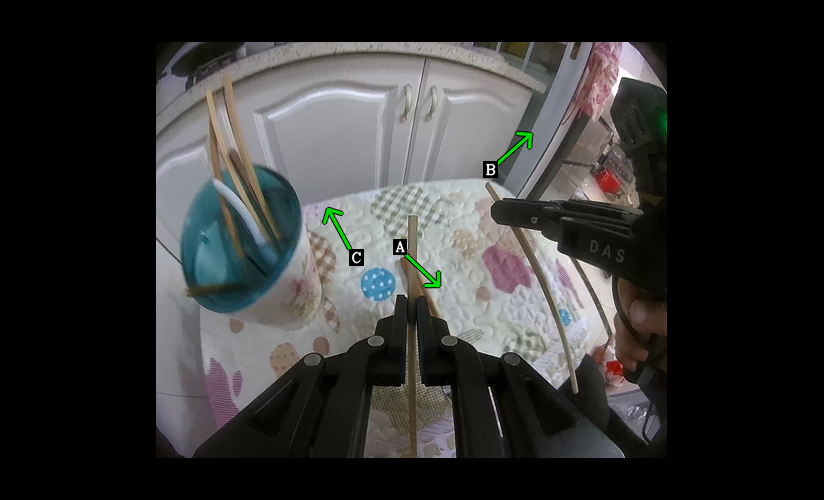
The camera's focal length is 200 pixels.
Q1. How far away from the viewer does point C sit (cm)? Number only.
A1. 28.7

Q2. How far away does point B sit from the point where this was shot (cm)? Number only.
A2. 59.8

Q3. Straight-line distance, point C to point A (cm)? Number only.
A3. 19.5

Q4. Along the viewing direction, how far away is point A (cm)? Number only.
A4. 24.8

